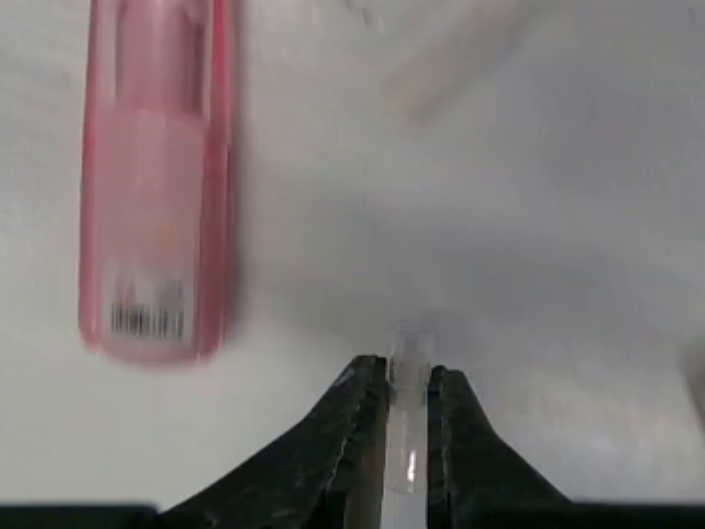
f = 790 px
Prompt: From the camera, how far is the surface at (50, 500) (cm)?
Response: 17.8 cm

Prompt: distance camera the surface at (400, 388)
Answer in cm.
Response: 16.3 cm

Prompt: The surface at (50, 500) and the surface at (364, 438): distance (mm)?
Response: 105 mm

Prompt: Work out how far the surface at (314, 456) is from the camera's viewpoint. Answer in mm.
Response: 96 mm

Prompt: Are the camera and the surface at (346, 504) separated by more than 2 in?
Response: yes

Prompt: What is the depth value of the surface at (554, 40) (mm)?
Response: 141 mm

